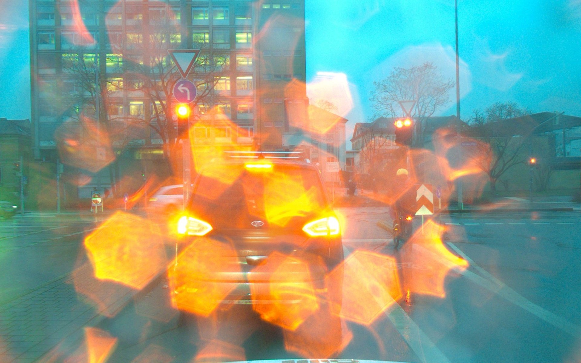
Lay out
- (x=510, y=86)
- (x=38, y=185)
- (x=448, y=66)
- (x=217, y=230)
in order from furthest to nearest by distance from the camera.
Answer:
(x=38, y=185), (x=448, y=66), (x=510, y=86), (x=217, y=230)

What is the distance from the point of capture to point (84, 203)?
28087mm

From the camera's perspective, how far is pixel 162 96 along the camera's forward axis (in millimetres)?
12436

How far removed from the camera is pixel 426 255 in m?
9.64

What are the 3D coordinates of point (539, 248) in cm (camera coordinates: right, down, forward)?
(553, 152, 1107)

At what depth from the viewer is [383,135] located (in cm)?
1266

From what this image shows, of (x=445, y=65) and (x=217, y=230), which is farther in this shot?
(x=445, y=65)

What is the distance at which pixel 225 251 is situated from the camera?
15.1 ft

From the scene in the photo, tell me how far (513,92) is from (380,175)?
147 inches

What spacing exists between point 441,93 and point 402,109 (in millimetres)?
3268

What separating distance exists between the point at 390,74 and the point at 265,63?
128 inches

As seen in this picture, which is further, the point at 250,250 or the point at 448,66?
the point at 448,66

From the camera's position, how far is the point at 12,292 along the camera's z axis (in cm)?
683

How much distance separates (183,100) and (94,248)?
18.8 metres

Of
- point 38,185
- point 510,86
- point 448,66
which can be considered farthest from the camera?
point 38,185

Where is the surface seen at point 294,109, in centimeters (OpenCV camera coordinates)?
(-8, -1053, 7845)

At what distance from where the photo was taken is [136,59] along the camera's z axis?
39.9 feet

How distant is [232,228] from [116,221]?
2613 cm

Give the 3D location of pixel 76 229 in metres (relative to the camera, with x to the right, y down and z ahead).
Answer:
(-12.40, 2.75, 27.73)

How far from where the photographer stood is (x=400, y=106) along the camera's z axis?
15567mm

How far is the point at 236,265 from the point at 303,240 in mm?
674

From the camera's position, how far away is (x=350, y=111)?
52.0 feet

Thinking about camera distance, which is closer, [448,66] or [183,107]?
[183,107]
